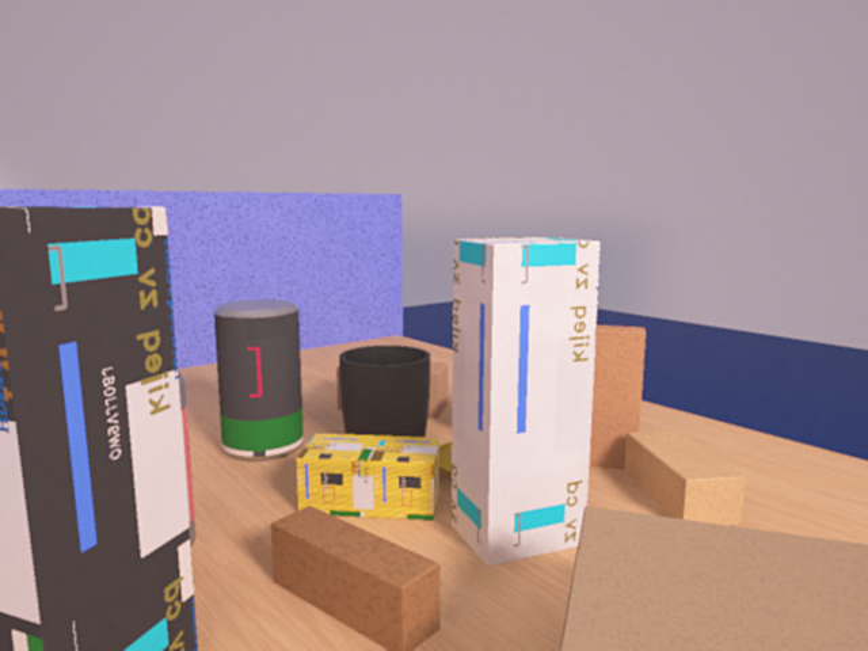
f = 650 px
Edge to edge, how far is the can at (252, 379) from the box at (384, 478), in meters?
0.061 metres
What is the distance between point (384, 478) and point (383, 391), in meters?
0.107 metres
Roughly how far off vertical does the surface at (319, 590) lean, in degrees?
0°
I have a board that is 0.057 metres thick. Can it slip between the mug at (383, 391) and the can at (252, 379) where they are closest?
No
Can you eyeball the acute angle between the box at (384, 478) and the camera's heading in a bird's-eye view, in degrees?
85°
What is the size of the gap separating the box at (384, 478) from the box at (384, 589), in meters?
0.056 metres
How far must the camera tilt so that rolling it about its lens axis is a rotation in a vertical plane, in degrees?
11°
